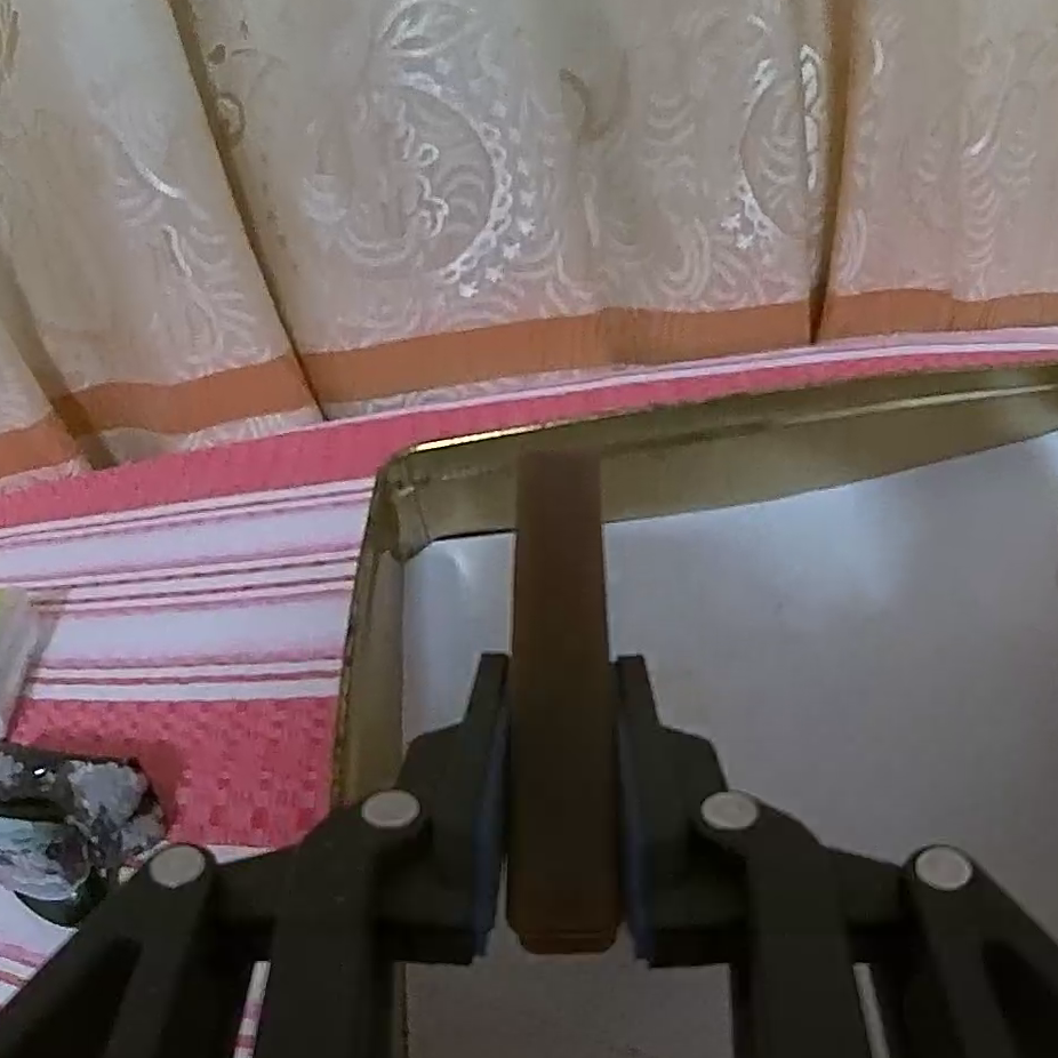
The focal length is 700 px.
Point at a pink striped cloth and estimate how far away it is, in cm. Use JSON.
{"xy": [191, 584], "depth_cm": 24.9}
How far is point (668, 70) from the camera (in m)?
0.272
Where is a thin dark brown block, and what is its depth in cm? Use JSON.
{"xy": [566, 785], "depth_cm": 9.3}
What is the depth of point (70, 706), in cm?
19.8
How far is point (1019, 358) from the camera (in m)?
0.340
